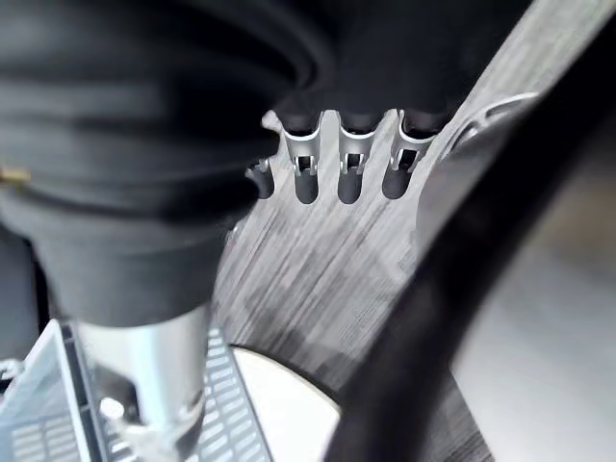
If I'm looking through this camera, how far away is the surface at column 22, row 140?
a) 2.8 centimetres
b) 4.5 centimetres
b
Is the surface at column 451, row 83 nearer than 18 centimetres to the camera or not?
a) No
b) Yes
b
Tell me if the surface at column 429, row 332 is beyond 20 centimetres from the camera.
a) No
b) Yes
a
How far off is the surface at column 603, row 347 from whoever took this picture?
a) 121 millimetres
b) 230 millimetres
a
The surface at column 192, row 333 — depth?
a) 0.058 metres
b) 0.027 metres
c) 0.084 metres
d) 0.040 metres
c
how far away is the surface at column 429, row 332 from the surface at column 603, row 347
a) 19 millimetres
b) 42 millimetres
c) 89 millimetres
c
